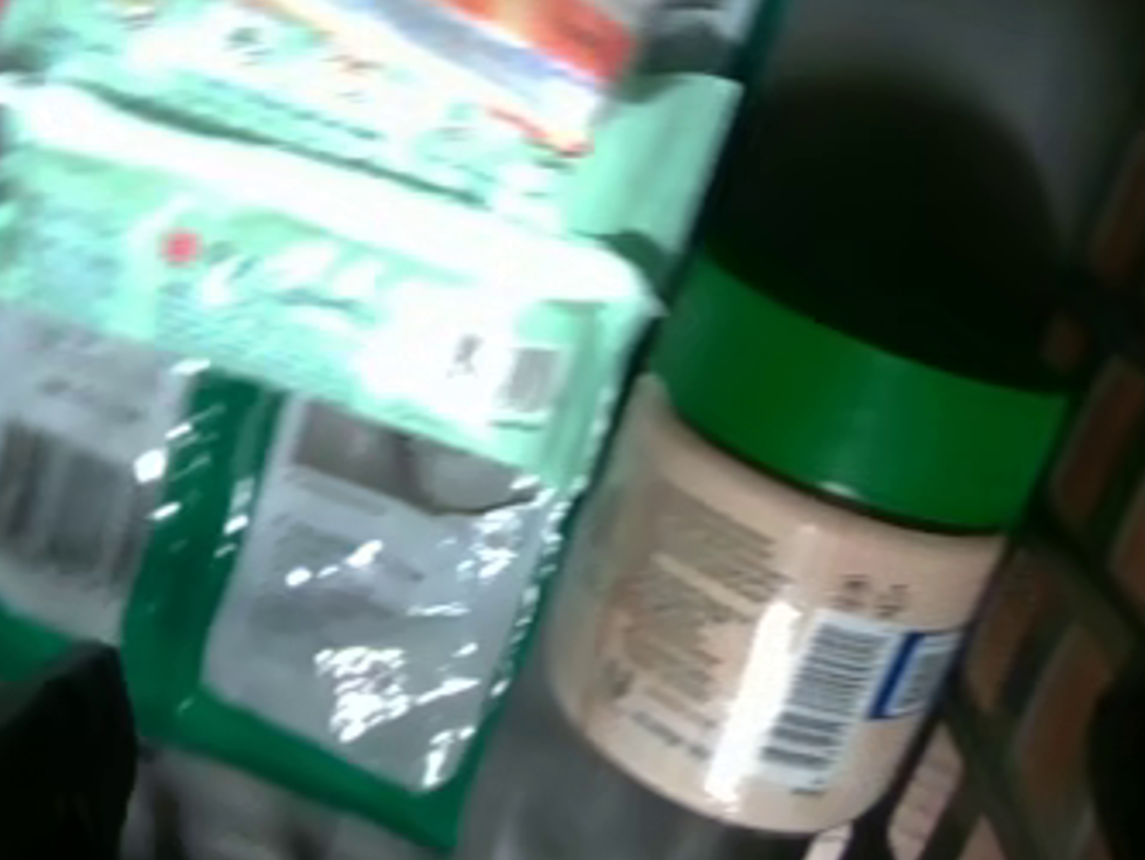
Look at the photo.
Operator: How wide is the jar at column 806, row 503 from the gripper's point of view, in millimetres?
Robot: 63 millimetres.
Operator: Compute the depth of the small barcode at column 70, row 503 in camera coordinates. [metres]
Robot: 0.245 metres.
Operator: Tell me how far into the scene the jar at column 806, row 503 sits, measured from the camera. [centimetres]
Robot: 16.6 centimetres.
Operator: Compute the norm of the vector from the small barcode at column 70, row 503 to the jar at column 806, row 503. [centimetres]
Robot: 16.8 centimetres.
